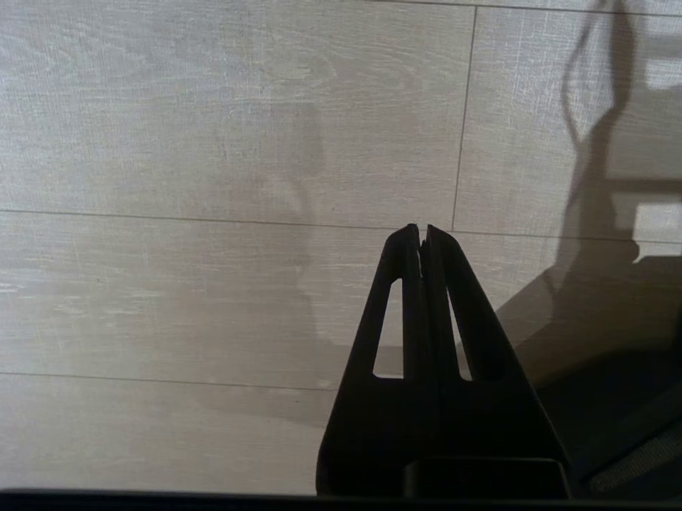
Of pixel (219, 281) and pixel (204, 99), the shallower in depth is pixel (204, 99).
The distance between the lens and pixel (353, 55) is 39.2 centimeters.
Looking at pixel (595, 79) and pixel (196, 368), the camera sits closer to pixel (595, 79).
